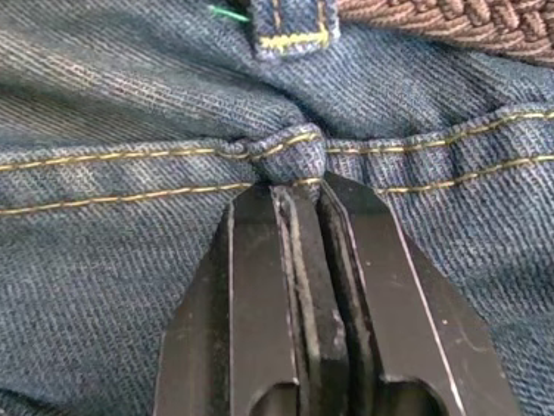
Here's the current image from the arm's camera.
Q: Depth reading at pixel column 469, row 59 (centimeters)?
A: 9.6 cm
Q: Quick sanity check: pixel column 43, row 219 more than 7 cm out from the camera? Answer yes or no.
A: Yes
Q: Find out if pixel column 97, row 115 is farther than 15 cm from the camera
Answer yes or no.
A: No
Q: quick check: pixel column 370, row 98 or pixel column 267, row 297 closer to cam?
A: Pixel column 267, row 297
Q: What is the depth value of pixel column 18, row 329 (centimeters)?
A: 9.1 cm
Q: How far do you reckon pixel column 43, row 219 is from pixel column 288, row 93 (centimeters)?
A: 4.5 cm
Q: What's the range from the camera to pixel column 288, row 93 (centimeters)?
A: 9.4 cm
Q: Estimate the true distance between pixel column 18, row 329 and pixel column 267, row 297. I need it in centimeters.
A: 4.8 cm
